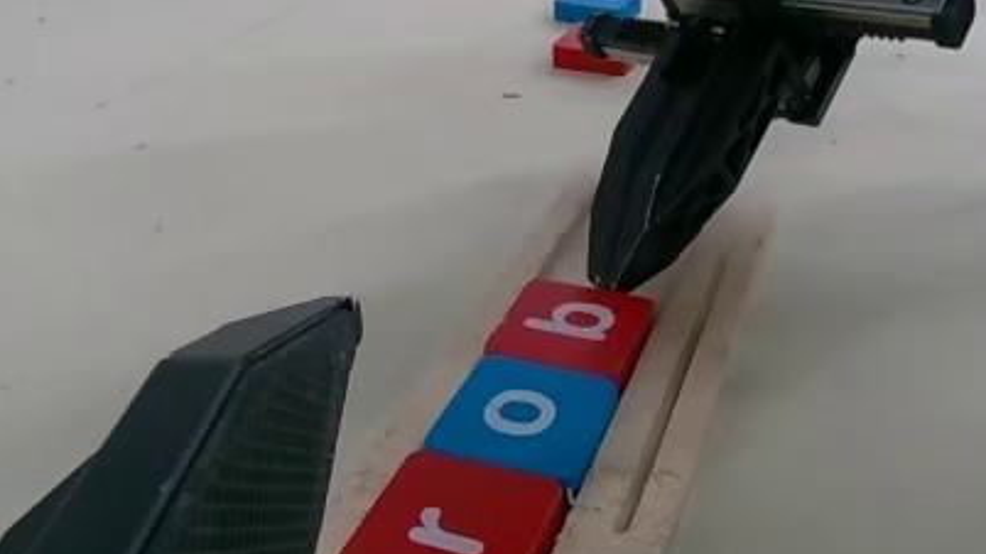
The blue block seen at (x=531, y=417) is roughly 1.3 inches across.
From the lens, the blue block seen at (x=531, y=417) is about 8.0 inches away.
